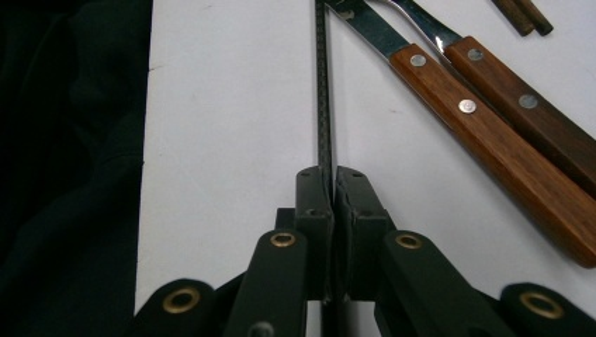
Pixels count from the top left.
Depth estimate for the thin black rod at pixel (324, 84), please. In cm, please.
around 13.1 cm
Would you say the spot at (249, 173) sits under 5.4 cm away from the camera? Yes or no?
no
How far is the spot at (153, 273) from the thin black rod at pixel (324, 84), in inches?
around 3.9 in
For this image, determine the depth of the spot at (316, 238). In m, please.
around 0.072 m
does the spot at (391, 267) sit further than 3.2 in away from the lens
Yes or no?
no
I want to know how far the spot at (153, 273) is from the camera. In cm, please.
around 11.0 cm
